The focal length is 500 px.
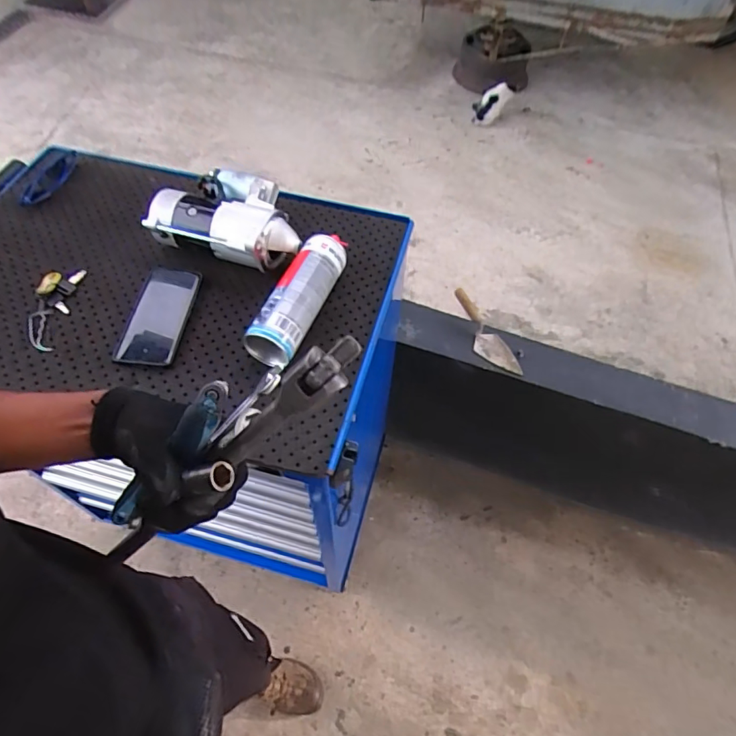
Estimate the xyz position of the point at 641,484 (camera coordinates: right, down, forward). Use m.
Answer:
(0.781, 0.332, 1.432)

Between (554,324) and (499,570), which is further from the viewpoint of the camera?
(554,324)

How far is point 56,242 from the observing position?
0.783m

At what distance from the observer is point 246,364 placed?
0.677 m

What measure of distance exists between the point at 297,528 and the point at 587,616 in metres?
1.010

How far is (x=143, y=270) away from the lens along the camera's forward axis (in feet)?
2.477

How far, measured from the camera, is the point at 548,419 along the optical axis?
1302 mm

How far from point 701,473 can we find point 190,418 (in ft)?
4.538

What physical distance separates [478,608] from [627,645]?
404mm

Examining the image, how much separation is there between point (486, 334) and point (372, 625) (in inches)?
33.26

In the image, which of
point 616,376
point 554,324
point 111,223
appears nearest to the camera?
point 111,223

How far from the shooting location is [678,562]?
1.494 meters

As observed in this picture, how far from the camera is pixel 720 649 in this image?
1374 mm

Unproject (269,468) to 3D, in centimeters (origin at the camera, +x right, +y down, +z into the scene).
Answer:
(-12.2, 12.4, 62.1)

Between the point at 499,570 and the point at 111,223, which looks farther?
the point at 499,570

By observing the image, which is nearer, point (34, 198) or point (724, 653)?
point (34, 198)

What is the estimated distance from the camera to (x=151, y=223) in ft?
2.403

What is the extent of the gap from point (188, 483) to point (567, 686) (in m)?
1.373

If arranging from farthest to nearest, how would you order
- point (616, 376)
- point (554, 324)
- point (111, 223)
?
1. point (554, 324)
2. point (616, 376)
3. point (111, 223)

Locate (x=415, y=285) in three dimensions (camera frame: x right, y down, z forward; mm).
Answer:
(194, -338, 2065)

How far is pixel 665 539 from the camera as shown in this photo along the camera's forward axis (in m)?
1.534

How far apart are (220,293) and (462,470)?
1101mm

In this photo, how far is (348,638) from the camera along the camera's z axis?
135.1 cm
